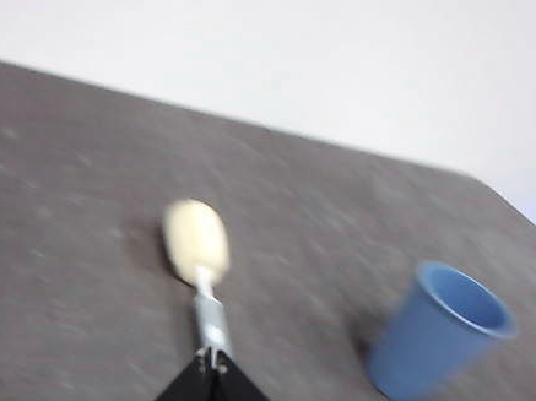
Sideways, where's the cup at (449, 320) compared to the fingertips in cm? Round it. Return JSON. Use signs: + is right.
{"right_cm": 18}
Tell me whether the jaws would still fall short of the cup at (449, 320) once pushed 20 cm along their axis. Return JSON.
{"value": true}
